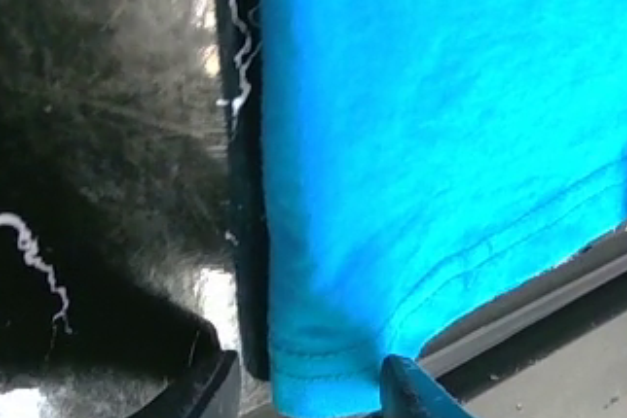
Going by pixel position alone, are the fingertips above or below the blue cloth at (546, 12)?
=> Below
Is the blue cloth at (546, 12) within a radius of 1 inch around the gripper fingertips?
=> No
